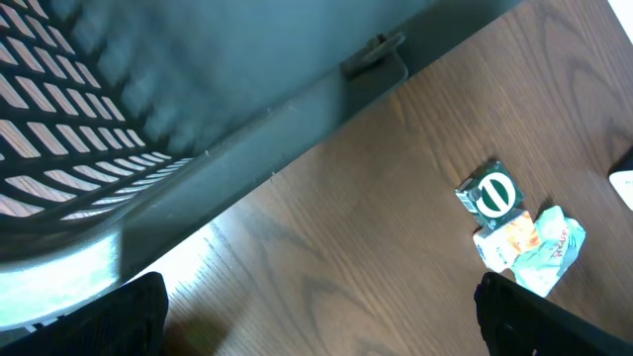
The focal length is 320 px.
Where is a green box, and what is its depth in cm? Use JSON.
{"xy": [489, 193], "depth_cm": 39.7}
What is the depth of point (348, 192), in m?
0.388
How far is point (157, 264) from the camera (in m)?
0.351
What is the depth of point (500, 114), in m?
0.421
